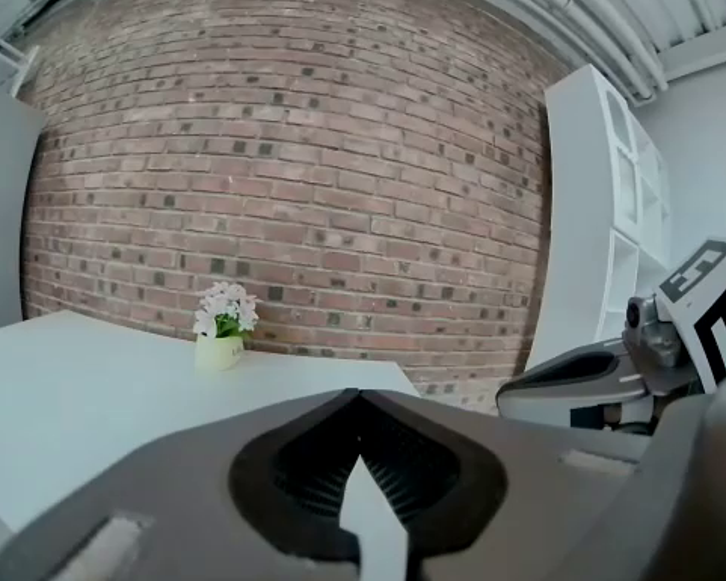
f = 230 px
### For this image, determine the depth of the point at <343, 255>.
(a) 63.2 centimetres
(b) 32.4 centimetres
a

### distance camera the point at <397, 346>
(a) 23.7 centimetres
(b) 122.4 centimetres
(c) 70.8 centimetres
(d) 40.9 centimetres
c

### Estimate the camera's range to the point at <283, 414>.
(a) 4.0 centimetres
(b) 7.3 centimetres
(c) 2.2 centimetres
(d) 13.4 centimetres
b

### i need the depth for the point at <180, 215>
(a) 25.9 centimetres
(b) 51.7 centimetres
b

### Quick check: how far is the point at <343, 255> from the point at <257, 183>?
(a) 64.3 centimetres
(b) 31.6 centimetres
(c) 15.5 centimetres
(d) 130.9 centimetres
b

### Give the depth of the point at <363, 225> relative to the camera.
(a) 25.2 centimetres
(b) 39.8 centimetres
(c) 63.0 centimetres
c

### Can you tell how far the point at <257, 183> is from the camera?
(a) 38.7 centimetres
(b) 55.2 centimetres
b

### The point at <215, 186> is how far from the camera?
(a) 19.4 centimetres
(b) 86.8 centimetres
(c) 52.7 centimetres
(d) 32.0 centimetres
c

